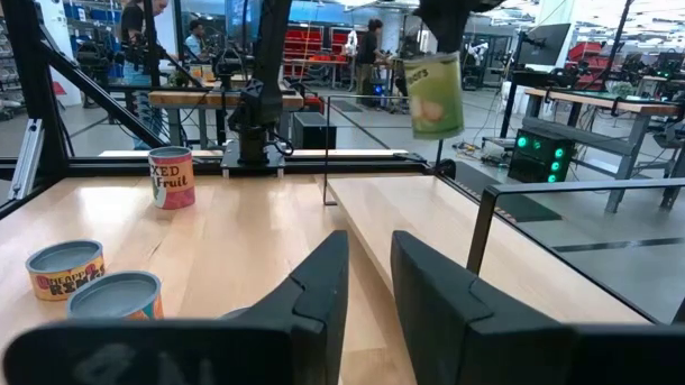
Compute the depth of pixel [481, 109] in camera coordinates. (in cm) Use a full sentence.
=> Relative to the camera, pixel [481, 109] sits at a depth of 436.8 cm.
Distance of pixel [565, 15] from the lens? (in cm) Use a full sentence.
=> From where the picture was taken, pixel [565, 15] is about 382.9 cm away.
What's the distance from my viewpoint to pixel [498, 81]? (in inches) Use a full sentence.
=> Measured from the camera, pixel [498, 81] is 171.2 in away.
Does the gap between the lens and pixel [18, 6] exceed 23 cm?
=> Yes.
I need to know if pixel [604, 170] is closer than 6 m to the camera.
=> Yes.
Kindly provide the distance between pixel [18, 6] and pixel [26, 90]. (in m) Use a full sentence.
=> Taking depth into account, pixel [18, 6] and pixel [26, 90] are 0.130 m apart.
